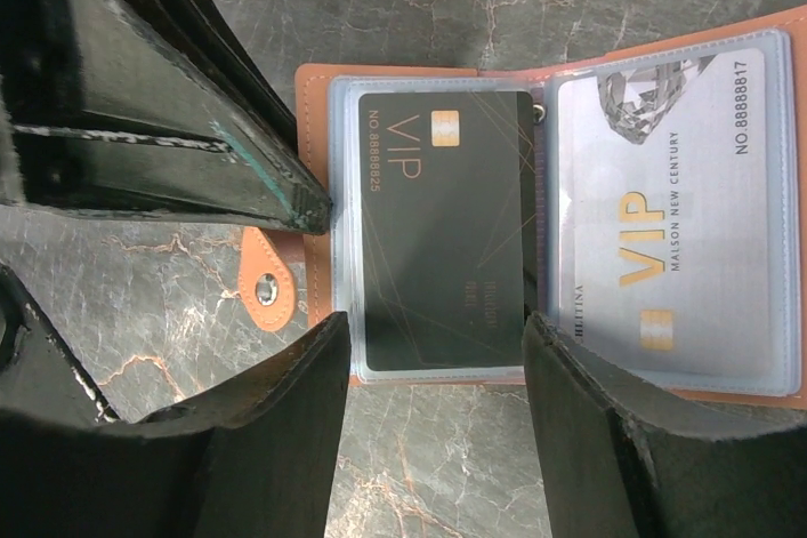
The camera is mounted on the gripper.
Prompt: Suppose the dark grey credit card at column 445, row 141 gets packed so it sits right over the white credit card at column 674, row 171. In the photo, does the dark grey credit card at column 445, row 141 move right or left?
Options: right | left
Response: right

Prompt: So that the arms' paths don't cross, which object should the right-hand arm in the image handle, the white credit card at column 674, row 171 or the dark grey credit card at column 445, row 141?
Options: the white credit card | the dark grey credit card
Response: the white credit card

